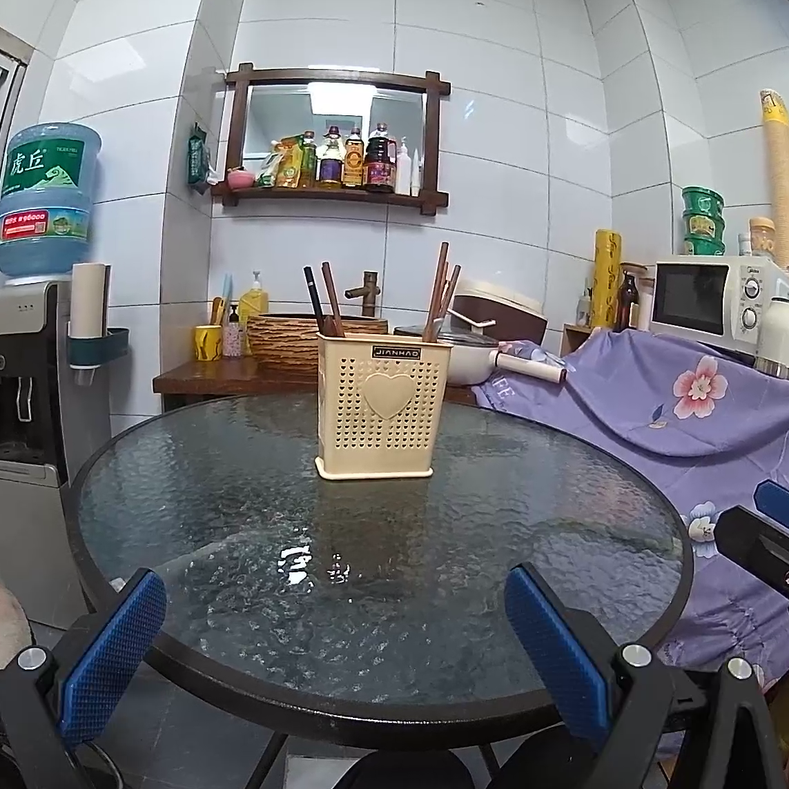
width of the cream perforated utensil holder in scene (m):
0.137
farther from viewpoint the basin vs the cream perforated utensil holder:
basin
